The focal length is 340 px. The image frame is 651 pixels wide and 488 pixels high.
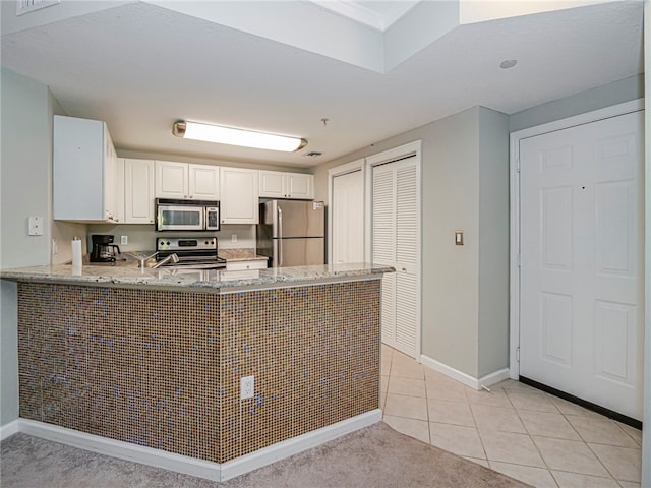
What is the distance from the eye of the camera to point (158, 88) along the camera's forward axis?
2424mm

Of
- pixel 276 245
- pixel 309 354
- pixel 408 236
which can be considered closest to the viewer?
pixel 309 354

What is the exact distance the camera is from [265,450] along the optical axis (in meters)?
1.88

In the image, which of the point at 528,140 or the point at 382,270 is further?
the point at 528,140

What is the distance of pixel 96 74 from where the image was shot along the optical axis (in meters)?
2.22

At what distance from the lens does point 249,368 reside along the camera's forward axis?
1825 mm

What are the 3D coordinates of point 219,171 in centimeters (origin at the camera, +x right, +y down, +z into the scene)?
(-140, -95, 446)

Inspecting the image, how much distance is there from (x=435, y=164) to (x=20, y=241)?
3219mm

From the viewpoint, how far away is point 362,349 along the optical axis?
2.25 m

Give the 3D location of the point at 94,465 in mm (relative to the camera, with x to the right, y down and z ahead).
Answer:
(-1260, 1205, 1853)

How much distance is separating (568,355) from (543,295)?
48 cm

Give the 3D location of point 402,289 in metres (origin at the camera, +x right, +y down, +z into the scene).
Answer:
(0.82, 0.48, 3.62)

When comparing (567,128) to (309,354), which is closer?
(309,354)

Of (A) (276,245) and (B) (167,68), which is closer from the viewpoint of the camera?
(B) (167,68)

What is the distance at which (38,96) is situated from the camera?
2322 millimetres

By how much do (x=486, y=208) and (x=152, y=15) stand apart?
262cm

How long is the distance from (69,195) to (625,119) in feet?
12.9

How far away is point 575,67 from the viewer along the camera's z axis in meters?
2.17

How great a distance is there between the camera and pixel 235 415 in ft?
5.87

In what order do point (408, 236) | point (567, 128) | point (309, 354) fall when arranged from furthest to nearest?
point (408, 236), point (567, 128), point (309, 354)

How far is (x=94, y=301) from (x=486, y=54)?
268cm

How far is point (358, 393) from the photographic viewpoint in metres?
2.23

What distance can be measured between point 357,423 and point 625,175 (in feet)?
8.00
